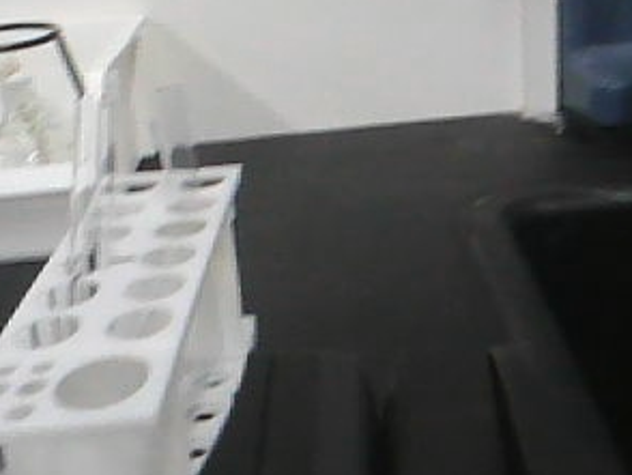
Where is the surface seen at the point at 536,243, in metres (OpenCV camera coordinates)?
(0.149, 0.005, 0.709)

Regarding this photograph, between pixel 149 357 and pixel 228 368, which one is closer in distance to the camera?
pixel 149 357

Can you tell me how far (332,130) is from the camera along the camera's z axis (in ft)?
2.967

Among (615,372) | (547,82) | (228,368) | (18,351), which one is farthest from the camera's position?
(547,82)

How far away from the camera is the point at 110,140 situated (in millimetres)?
711

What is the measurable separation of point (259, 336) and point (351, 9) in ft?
1.228

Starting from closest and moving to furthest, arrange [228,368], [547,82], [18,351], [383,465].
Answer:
[383,465] → [18,351] → [228,368] → [547,82]

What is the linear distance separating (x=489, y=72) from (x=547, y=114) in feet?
0.205

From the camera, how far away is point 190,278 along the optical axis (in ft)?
1.406

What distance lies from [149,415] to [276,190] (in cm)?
45.3

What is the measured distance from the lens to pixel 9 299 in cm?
66.2

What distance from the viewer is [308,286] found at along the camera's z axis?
2.082 feet

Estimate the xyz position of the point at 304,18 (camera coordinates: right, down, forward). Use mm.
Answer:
(-9, -182, 870)

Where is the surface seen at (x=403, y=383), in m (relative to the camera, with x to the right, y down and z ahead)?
(0.044, 0.072, 0.528)

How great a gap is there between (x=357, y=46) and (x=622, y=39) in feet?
0.718

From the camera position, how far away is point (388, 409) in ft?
0.361

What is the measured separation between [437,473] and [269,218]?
64.3 cm

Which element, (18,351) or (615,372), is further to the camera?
(615,372)

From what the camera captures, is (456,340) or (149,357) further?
(456,340)

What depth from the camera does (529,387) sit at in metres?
0.116

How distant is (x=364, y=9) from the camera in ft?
2.846

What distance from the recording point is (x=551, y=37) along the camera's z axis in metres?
0.862

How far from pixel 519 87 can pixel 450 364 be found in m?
0.419
